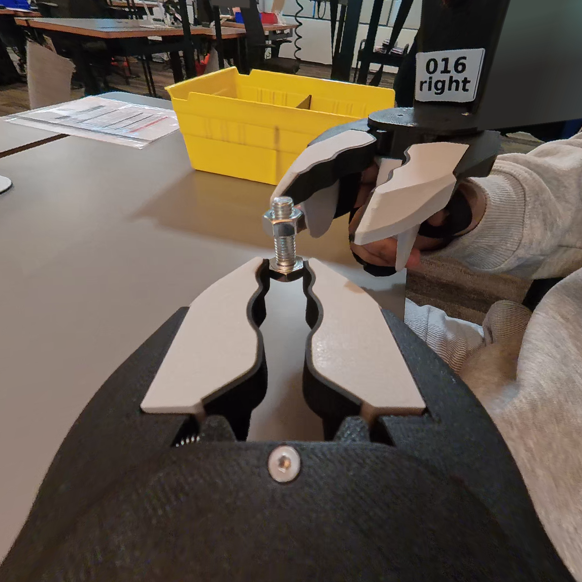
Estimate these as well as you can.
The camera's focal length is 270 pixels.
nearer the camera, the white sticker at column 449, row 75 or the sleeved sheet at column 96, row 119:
the white sticker
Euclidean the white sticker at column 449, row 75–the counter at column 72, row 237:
35.5 centimetres
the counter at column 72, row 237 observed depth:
27.7 centimetres
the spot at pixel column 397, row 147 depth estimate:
16.9 centimetres
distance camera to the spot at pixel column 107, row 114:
54.5 centimetres
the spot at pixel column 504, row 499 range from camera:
5.1 centimetres
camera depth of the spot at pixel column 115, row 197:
33.5 centimetres
